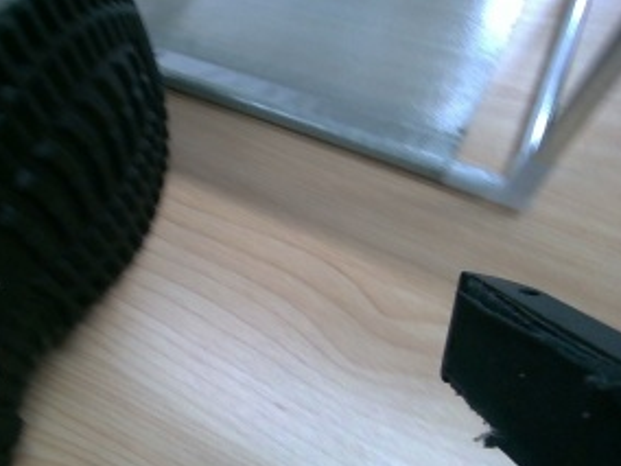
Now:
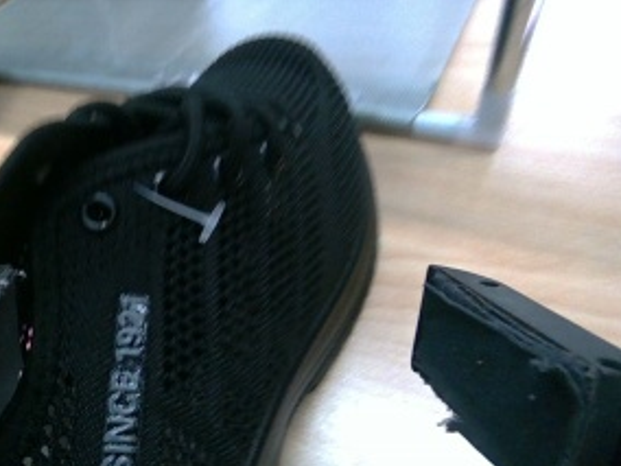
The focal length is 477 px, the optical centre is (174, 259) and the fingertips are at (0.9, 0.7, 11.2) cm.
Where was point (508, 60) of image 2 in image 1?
[564, 133]
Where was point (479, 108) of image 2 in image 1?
[509, 168]
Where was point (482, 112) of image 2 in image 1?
[512, 173]
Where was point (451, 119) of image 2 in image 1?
[479, 173]
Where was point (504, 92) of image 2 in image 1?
[547, 163]
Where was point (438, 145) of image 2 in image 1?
[464, 198]
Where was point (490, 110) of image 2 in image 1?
[527, 175]
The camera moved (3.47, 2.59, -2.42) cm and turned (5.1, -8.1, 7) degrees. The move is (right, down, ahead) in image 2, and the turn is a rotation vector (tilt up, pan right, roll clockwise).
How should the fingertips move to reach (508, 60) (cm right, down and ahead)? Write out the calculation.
In image 1: (564, 133)
Lens distortion: small
Corrected for the turn = (564, 133) rotated by (-5.1, 8.1, -7) degrees = (660, 108)
Parallax in x = 660 - 508 = 152 px
Pixels from centre = 660 - 174 = 486 px
Depth = (focal length · move right - pixels from centre · move ahead) / parallax = (477 · 3.47 - 486 · (-2.42)) / 152 = (1655.19 - (-1176.12)) / 152 = 2831.31 / 152 = 18.6 cm
Right of the camera ≈ 13.2 cm
Down from the camera ≈ -7.9 cm
Offset = (right, down, depth) - fingertips = (13.2, -7.9, 18.6) - (0.9, 0.7, 11.2) = (12.3, -8.6, 7.4) cm
Is that point where the fingertips would close? no
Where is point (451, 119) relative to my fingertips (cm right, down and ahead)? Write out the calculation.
In image 1: (479, 173)
Lens distortion: small
Corrected for the turn = (479, 173) rotated by (-5.1, 8.1, -7) degrees = (566, 165)
Parallax in x = 566 - 451 = 115 px
Pixels from centre = 566 - 174 = 392 px
Depth = (focal length · move right - pixels from centre · move ahead) / parallax = (477 · 3.47 - 392 · (-2.42)) / 115 = (1655.19 - (-948.64)) / 115 = 2603.83 / 115 = 22.6 cm
Right of the camera ≈ 13.2 cm
Down from the camera ≈ -6.8 cm
Offset = (right, down, depth) - fingertips = (13.2, -6.8, 22.6) - (0.9, 0.7, 11.2) = (12.3, -7.5, 11.4) cm
Is that point where the fingertips would close? no
